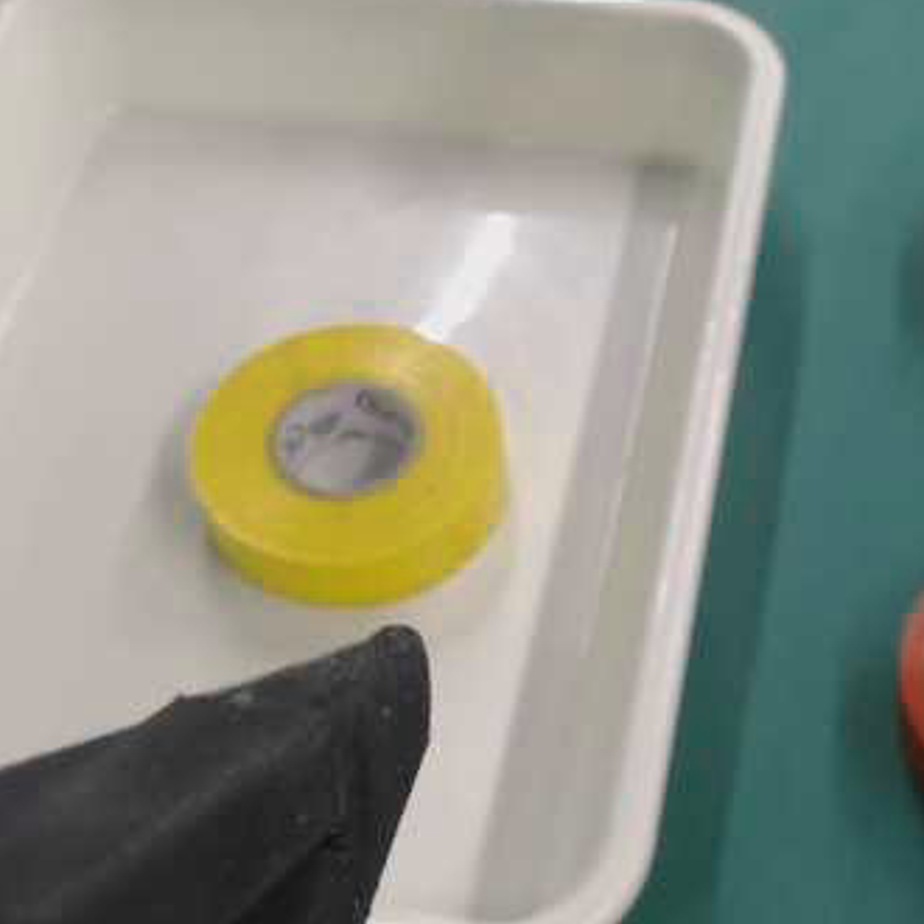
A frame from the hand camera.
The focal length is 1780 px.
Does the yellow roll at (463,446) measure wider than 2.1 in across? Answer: yes
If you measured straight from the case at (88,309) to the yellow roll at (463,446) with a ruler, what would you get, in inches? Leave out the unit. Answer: 5.2
